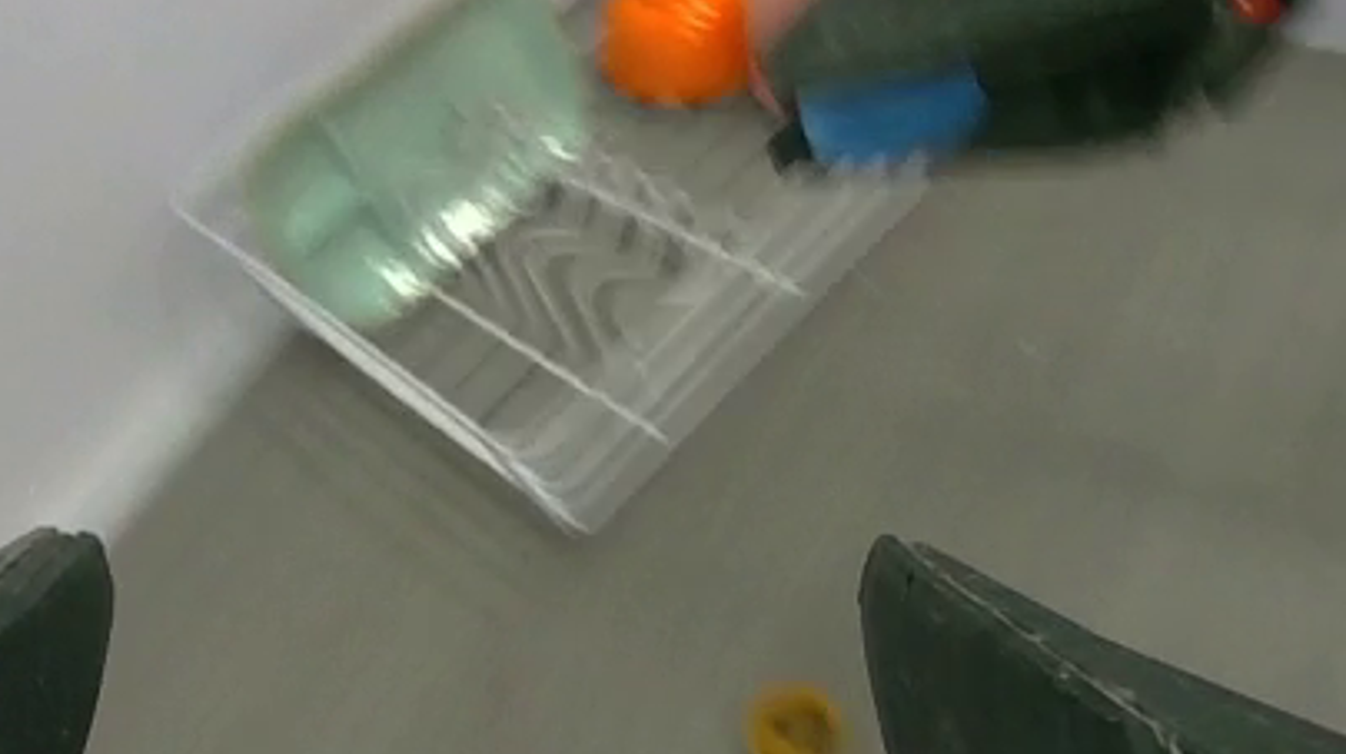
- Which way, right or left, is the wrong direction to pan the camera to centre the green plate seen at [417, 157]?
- Right
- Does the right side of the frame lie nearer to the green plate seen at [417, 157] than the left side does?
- No
